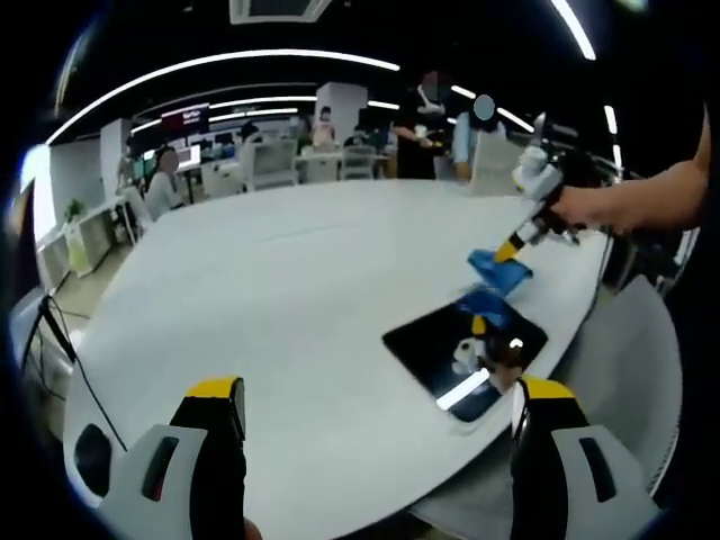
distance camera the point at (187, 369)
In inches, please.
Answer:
about 8.7 in
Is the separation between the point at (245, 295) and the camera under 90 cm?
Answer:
yes
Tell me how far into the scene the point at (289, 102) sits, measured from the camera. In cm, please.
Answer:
about 369.8 cm
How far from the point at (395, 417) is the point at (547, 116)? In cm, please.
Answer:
about 243.3 cm
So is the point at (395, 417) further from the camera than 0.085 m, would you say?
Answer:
yes
